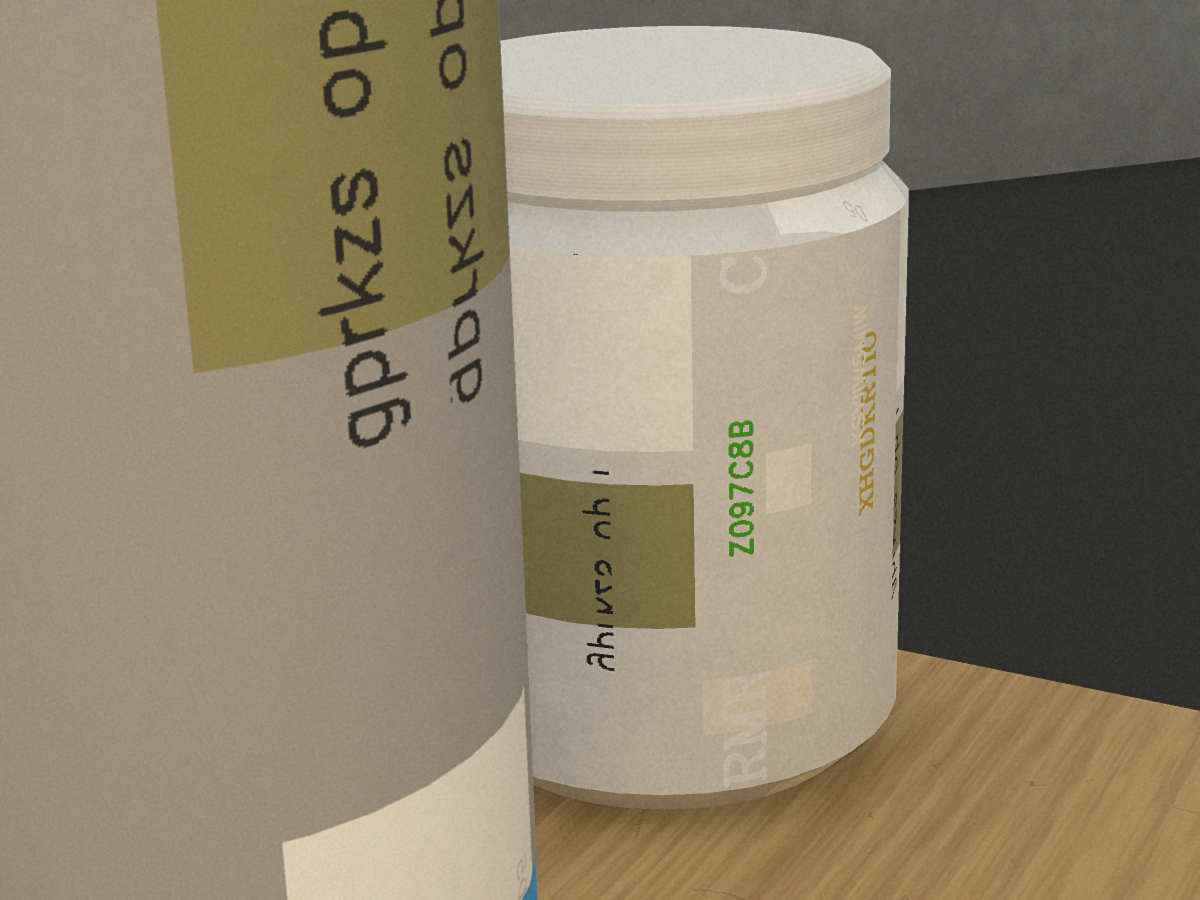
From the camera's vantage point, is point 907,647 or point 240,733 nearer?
point 240,733

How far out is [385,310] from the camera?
0.580 ft

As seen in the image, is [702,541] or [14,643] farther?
[702,541]

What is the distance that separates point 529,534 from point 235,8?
0.470 ft

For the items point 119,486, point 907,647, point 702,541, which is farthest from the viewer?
point 907,647

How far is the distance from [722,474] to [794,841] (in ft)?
0.189

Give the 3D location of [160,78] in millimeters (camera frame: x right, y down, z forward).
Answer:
(-34, -29, 159)

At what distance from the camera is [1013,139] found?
4073 millimetres

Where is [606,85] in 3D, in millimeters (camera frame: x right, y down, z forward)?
(1, -51, 284)

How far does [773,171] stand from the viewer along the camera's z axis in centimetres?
27.7

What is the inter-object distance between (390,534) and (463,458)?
0.011m

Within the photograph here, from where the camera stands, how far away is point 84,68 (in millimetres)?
157

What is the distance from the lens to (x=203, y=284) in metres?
0.166

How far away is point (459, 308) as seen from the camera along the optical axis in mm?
186

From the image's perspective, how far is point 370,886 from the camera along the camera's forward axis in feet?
0.629

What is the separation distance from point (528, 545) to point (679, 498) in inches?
0.95

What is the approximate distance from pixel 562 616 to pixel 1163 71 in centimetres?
408.9

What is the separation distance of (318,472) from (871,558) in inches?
5.77

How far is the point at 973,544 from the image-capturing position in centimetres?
236.3

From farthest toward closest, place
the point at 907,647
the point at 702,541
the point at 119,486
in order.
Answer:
the point at 907,647, the point at 702,541, the point at 119,486

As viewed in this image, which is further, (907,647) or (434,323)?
(907,647)

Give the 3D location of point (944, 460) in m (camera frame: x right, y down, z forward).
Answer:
(0.442, 0.013, 2.621)

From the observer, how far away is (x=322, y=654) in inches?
7.14
